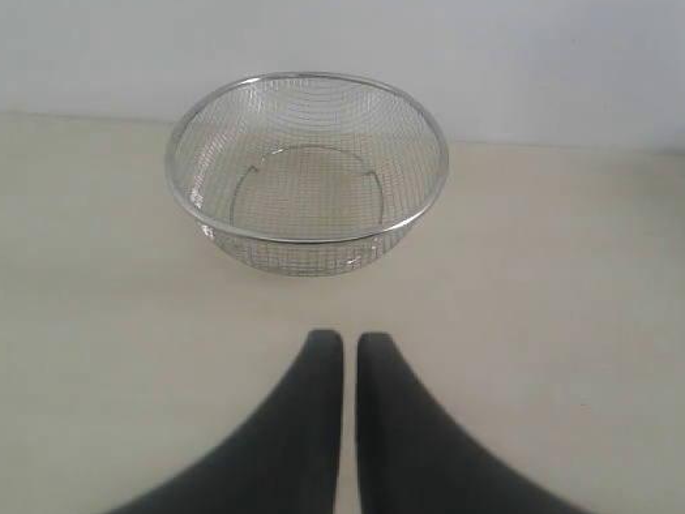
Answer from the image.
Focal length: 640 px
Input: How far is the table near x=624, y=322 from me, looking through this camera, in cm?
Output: Roughly 43.8 centimetres.
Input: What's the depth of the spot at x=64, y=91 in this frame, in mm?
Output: Roughly 682 millimetres from the viewpoint.
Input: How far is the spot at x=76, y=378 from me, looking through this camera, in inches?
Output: Around 15.1 inches.
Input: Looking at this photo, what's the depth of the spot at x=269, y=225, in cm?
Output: Around 52.5 centimetres.
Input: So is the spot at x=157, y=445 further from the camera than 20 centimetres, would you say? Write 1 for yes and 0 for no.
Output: 1
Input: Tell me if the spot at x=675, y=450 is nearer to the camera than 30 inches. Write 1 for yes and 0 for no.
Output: 1
